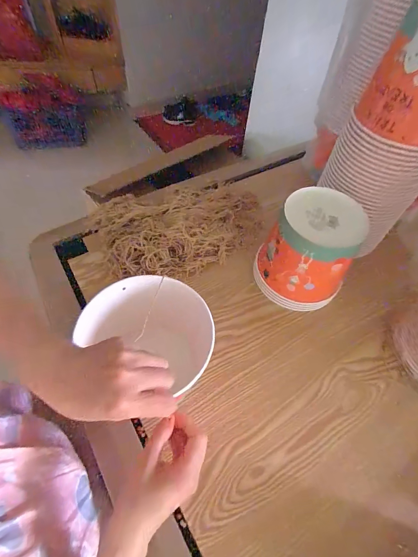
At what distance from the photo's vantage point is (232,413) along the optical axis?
1.386ft

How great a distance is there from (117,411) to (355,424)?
1.194ft

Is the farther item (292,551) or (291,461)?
(291,461)

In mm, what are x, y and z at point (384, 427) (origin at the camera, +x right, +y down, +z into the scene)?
(262, 222, 431)

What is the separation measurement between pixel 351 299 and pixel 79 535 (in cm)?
53.7

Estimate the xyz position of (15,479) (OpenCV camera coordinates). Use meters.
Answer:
(-0.192, 0.200, 0.286)

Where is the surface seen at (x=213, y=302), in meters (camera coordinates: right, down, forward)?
(0.009, 0.044, 0.520)

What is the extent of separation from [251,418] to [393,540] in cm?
21.2

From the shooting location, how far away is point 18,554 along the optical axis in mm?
245

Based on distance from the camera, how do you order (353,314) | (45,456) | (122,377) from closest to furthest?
1. (122,377)
2. (45,456)
3. (353,314)

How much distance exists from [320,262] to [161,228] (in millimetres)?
284

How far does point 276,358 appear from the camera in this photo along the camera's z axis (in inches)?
18.68

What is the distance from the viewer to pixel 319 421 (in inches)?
16.66

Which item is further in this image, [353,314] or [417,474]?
[353,314]

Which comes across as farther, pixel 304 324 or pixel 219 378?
pixel 304 324

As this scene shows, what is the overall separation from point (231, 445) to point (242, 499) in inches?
2.43

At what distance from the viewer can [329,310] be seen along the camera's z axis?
20.83 inches

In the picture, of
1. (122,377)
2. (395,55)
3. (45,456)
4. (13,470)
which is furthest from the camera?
(395,55)

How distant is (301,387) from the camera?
0.451m

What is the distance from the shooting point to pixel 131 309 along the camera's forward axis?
1.225ft

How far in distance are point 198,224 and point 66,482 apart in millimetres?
438

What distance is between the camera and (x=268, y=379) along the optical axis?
455 millimetres

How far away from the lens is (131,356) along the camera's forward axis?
0.837ft
